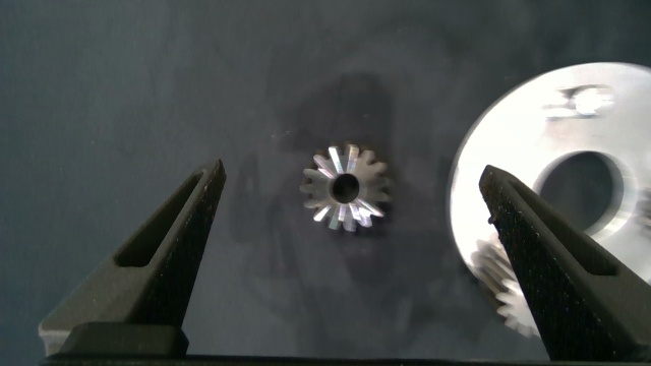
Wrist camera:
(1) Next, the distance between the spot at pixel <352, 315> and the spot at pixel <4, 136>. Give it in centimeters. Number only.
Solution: 22.0
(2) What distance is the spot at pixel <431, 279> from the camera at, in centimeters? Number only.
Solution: 19.5
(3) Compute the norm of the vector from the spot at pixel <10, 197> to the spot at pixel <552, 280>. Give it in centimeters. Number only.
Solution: 25.8
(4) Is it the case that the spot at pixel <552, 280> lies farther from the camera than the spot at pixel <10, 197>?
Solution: no
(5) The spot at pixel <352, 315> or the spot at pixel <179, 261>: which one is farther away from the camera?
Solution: spot at pixel <352, 315>
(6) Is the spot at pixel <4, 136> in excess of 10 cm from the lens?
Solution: yes
